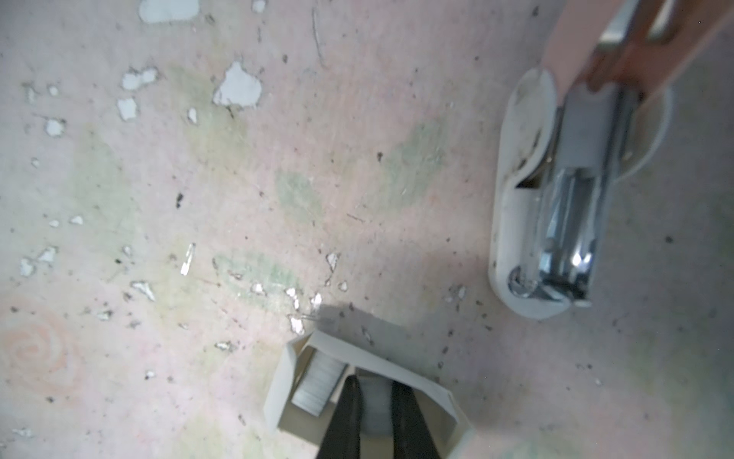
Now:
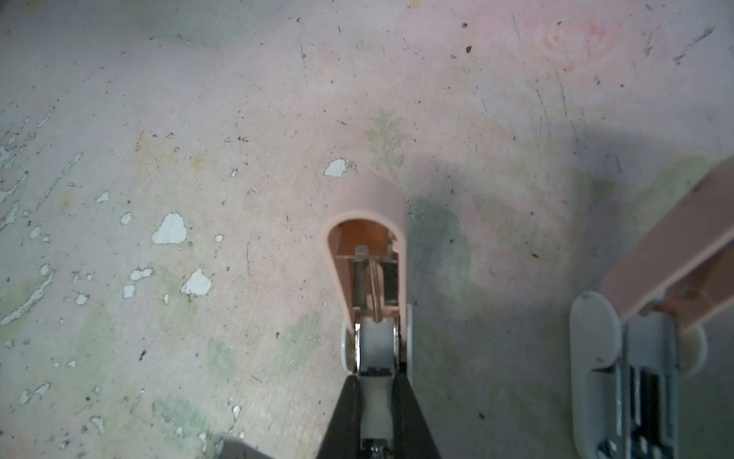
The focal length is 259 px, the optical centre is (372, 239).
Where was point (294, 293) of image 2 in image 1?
[401, 91]
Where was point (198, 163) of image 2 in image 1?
out of view
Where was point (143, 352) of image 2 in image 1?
[180, 197]
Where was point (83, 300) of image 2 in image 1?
[57, 128]
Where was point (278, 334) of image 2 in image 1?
[380, 155]
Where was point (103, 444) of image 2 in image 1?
[158, 310]
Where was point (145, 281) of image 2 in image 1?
[151, 91]
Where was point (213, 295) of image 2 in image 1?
[268, 104]
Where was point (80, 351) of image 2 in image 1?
[83, 202]
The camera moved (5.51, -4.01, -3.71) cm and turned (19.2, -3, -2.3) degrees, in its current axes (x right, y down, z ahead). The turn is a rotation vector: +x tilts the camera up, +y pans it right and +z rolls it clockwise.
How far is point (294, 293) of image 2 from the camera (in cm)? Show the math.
Match in image 1: (401, 91)
Lens distortion: small, but non-square pixels can throw off triangulation
Depth ≈ 13.1 cm
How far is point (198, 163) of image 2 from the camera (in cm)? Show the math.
Match in image 1: out of view, so can't triangulate
Depth ≈ 15.3 cm
